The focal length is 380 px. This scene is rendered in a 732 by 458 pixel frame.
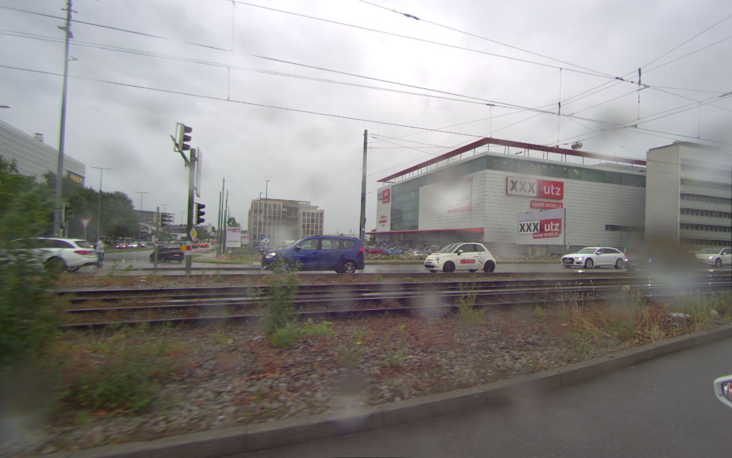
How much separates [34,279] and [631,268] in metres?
27.7

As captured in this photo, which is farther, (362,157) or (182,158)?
(362,157)

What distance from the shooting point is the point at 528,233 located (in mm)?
49592

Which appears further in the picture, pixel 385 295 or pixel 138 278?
pixel 138 278

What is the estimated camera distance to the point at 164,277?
12.8m

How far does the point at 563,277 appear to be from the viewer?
16.2 m

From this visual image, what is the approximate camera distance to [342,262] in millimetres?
16208

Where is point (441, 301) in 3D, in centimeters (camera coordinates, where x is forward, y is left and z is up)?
(998, -194, -178)

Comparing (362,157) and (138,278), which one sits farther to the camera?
(362,157)

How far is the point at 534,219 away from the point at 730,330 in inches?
1795

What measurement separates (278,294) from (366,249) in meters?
10.7

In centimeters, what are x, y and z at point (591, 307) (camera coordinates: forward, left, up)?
(830, -491, -160)

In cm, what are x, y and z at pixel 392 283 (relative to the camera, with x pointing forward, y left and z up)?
(1334, -85, -174)

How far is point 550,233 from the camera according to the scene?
46.1 metres

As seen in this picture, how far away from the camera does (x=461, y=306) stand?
29.4 ft

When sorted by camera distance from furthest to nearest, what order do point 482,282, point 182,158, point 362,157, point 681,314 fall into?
point 362,157, point 182,158, point 482,282, point 681,314

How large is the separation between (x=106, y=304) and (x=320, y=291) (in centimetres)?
506

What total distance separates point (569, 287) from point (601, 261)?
15807mm

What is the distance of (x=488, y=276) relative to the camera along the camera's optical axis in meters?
16.5

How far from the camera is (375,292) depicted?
34.3ft

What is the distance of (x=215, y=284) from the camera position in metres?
12.2

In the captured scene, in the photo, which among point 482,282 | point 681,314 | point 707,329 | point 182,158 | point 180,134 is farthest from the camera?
point 182,158

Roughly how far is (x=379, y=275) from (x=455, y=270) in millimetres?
3759
